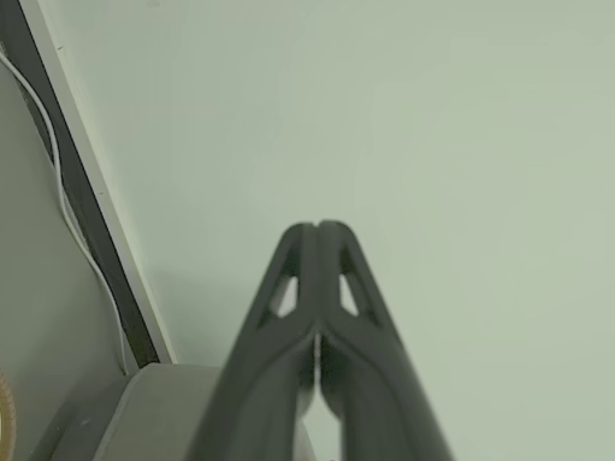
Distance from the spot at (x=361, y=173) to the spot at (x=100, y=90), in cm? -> 25.4 cm
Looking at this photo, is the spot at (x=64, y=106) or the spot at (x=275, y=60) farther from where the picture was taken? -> the spot at (x=64, y=106)
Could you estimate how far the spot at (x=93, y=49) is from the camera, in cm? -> 51.2 cm
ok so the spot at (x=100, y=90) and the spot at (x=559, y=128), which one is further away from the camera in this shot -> the spot at (x=100, y=90)
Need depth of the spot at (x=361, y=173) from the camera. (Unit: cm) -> 51.5 cm
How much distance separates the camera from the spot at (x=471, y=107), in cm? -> 45.7 cm
